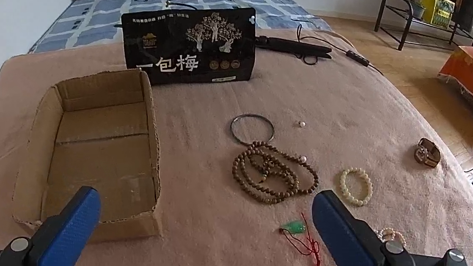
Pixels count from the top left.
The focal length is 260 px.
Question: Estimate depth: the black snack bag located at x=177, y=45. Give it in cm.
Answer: about 44.7 cm

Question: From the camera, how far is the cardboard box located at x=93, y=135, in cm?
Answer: about 37.7 cm

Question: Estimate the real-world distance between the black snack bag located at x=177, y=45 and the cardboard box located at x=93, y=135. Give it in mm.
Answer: about 210 mm

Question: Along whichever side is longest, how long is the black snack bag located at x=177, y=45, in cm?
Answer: about 23.5 cm

